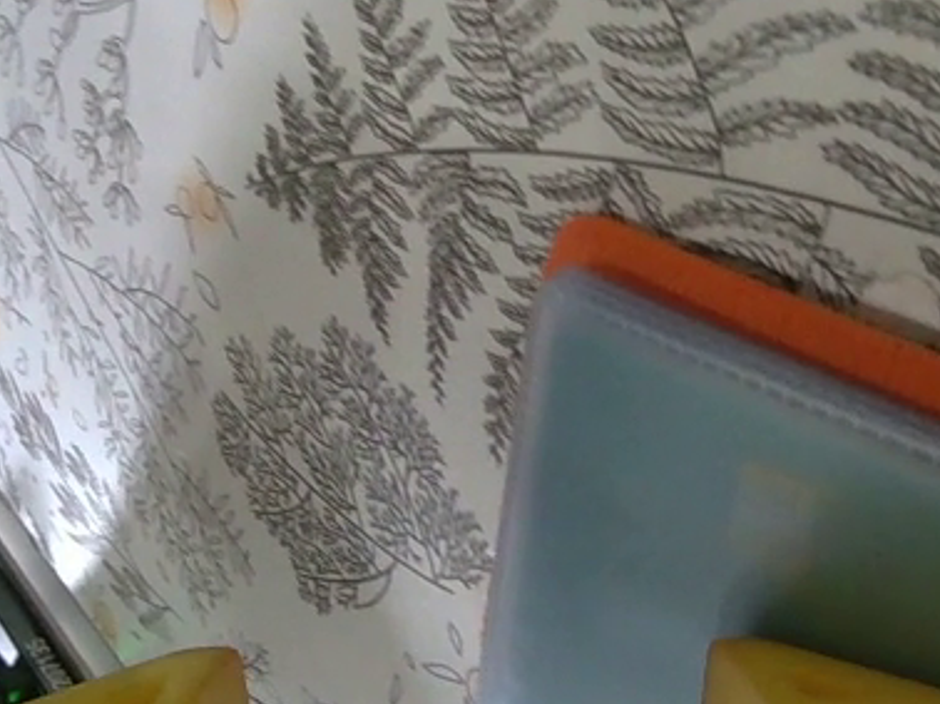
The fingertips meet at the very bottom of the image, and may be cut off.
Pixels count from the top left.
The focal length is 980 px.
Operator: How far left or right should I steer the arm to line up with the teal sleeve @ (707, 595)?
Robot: 0.9 inches right.
